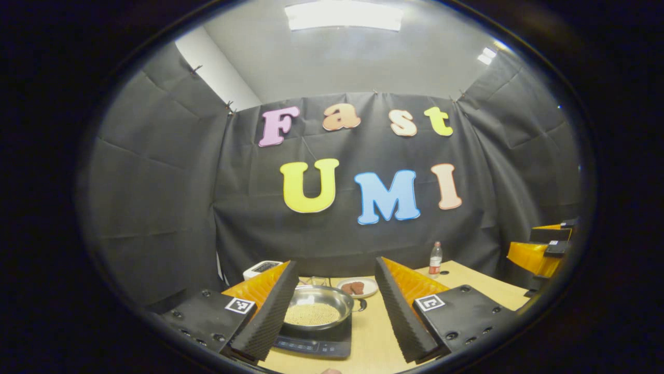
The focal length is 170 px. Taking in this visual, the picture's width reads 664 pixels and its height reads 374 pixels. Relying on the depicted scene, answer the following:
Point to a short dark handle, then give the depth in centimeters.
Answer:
(362, 305), 52.8 centimeters

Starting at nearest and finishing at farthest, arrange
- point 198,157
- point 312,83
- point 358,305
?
point 358,305
point 198,157
point 312,83

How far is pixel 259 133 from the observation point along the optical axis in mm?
1129

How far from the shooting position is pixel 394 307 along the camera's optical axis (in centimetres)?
7.2

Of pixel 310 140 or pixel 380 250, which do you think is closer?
pixel 380 250

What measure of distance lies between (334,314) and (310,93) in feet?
11.11

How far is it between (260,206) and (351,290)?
76.3cm

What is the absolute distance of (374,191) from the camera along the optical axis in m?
0.95

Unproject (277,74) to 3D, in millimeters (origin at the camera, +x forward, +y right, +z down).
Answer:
(2099, -934, -2279)

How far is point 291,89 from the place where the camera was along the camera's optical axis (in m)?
2.50

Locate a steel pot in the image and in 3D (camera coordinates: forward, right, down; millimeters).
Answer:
(314, 307), at (471, -63, 496)

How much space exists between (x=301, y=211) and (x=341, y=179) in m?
0.32

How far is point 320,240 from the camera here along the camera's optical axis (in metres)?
0.93

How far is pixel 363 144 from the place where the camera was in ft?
3.37

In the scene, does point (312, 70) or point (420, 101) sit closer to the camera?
point (420, 101)

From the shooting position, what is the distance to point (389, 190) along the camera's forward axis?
94.7cm

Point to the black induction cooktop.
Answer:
(317,343)

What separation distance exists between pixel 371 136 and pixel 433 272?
1.01 m

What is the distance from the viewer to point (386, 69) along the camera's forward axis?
6.187 ft

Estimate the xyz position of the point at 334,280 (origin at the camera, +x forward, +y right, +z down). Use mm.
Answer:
(838, 16, 598)
